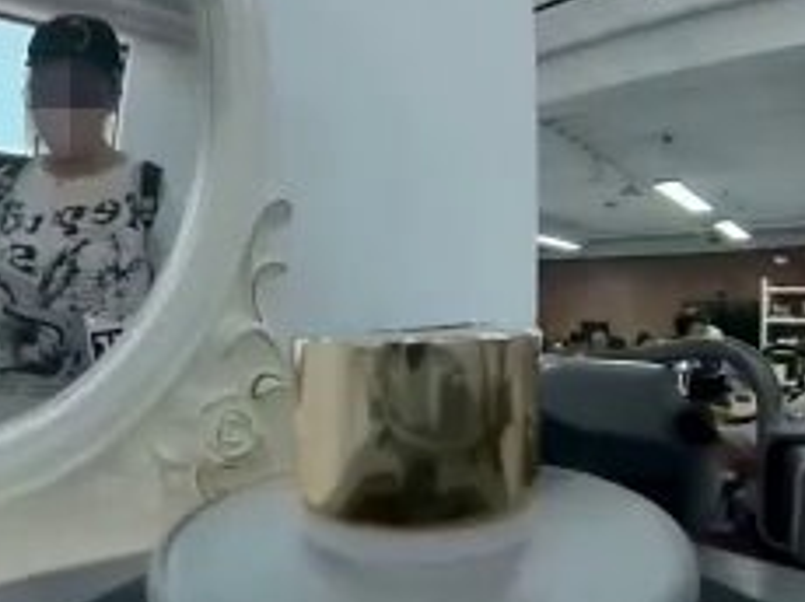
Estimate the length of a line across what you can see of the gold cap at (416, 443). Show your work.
Physical span: about 3.0 cm
Edges: (416, 334), (416, 526)
Span in pixels = 526 - 334 = 192 px
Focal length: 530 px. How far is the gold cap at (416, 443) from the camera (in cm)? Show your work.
Depth = focal length * physical span / span in pixels = 530 * 3.0 / 192 = 8.3 cm
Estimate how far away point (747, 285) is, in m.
5.59
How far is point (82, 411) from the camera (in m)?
0.37
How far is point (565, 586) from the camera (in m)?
0.07
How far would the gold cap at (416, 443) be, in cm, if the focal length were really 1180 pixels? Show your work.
Depth = focal length * physical span / span in pixels = 1180 * 3.0 / 192 = 18.4 cm
